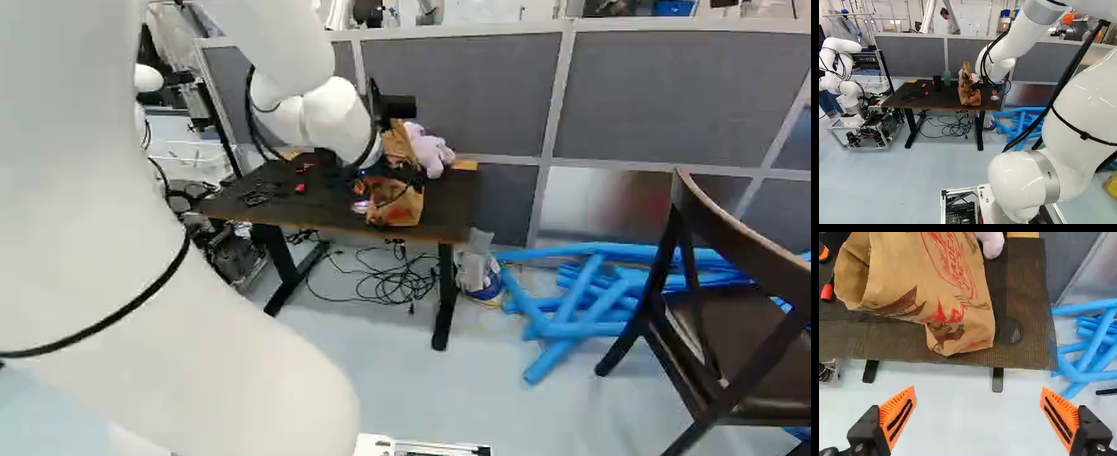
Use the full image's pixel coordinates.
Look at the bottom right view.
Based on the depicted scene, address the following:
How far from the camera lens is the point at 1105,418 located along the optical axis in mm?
871

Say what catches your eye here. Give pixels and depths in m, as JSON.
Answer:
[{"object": "bag", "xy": [921, 264], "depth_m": 0.228}, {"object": "dark table", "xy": [1020, 293], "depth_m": 0.512}]

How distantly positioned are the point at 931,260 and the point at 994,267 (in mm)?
361

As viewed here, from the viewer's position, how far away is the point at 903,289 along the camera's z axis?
170mm

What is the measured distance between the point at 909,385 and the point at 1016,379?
2.445 ft

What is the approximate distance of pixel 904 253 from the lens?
0.201m

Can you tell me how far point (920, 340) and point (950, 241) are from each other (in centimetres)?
26.7

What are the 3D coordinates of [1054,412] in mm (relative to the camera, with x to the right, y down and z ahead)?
(83, 65, 137)

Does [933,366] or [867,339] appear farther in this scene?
[933,366]

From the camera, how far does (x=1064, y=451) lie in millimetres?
820

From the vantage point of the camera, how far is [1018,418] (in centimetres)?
92.3

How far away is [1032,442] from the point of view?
2.817 ft

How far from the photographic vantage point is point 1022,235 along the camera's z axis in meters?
0.646

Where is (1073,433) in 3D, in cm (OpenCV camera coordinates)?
(8.1, 6.9, 10.7)

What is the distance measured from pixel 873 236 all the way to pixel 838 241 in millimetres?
419

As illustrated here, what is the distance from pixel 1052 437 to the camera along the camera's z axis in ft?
2.817

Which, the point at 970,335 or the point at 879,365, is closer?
the point at 970,335

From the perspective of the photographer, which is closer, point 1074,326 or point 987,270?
point 987,270
